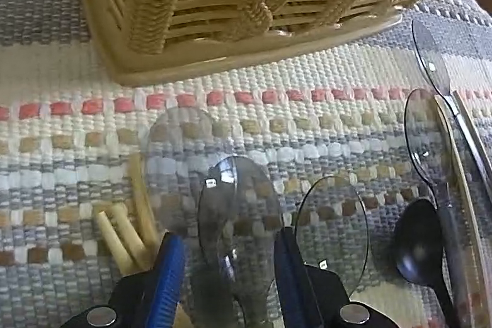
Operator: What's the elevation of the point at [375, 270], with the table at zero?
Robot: 0 millimeters
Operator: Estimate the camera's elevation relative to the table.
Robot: 141 millimeters
